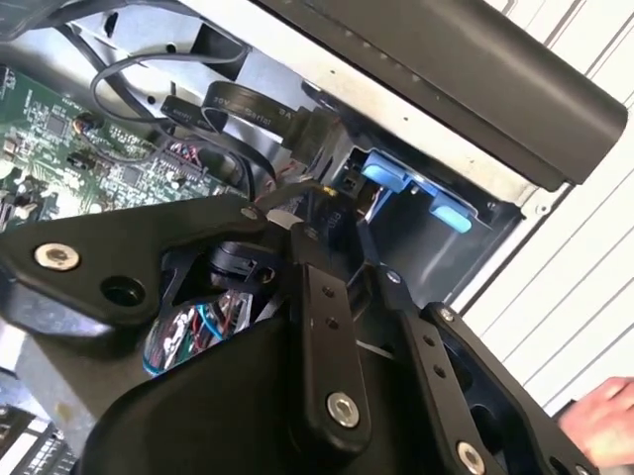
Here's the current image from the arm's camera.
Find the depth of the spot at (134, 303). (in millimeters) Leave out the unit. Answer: 70
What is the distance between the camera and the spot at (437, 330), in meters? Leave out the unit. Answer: 0.111
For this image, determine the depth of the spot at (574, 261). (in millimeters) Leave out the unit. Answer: 329
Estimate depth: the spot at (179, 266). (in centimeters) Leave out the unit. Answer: 9.2
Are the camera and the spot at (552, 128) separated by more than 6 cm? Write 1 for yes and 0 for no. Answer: 1
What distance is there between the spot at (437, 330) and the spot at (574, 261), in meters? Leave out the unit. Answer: 0.286
